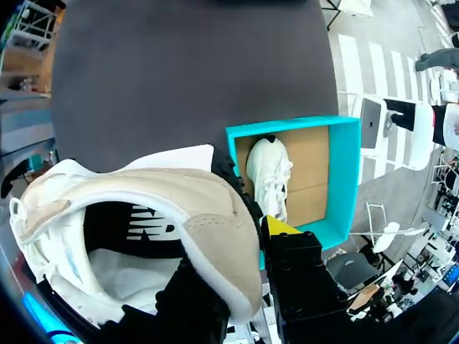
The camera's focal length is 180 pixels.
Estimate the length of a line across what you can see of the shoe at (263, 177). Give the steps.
True span ≈ 9.9 cm
Opposite edges: (248, 176), (288, 180)
Apparent span = √((288 - 248)² + (180 - 176)²) = 40 px
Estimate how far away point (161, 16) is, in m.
0.327
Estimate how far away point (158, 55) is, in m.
0.359
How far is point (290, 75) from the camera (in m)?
0.437
